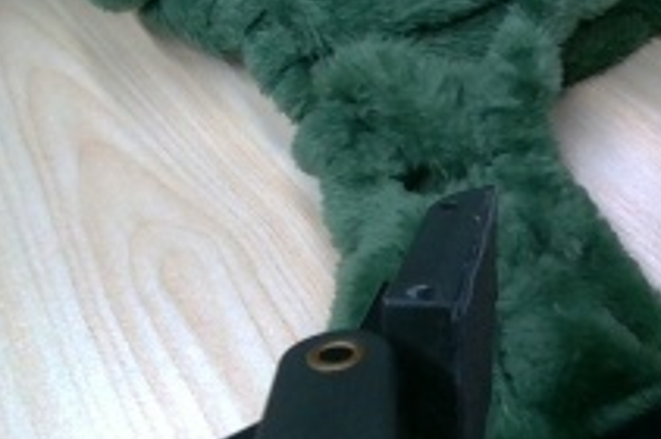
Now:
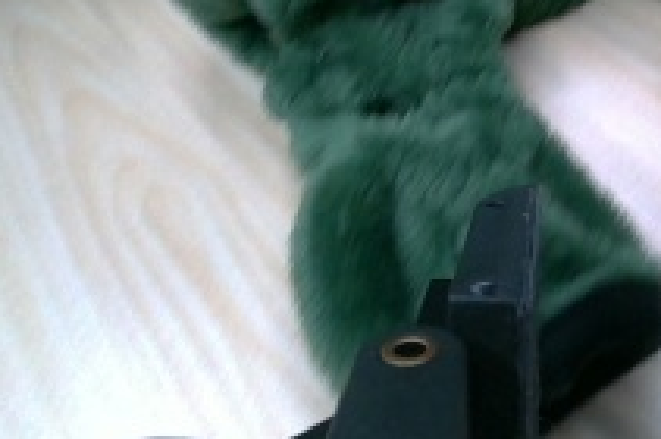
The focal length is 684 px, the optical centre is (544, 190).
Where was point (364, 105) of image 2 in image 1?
[404, 175]
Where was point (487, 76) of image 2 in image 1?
[536, 154]
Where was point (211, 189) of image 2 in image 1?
[233, 253]
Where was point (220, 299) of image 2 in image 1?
[244, 376]
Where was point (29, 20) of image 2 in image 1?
[43, 59]
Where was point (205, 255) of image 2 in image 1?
[227, 327]
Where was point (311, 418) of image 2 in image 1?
out of view
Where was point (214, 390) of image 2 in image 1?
out of view
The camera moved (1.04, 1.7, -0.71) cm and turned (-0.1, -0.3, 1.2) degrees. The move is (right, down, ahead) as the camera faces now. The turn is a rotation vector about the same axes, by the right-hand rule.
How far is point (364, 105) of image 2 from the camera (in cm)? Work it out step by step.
Same point in image 1: (404, 175)
Lens distortion: small
Without the rotation = (404, 175) rotated by (0.1, 0.3, -1.2) degrees = (407, 177)
Parallax in y = 177 - 105 = 72 px
Pixels from centre = 177 - 190 = -13 px
Depth = (focal length × move down - pixels from centre × move ahead) / parallax = (684 × 1.7 - (-13) × (-0.71)) / 72 = (1162.8 - 9.23) / 72 = 1153.57 / 72 = 16.0 cm
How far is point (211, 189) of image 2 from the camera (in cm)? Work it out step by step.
Same point in image 1: (233, 253)
Lens distortion: small
Without the rotation = (233, 253) rotated by (0.1, 0.3, -1.2) degrees = (239, 258)
Parallax in y = 258 - 189 = 69 px
Pixels from centre = 258 - 190 = 68 px
Depth = (focal length × move down - pixels from centre × move ahead) / parallax = (684 × 1.7 - 68 × (-0.71)) / 69 = (1162.8 - (-48.28)) / 69 = 1211.08 / 69 = 17.6 cm
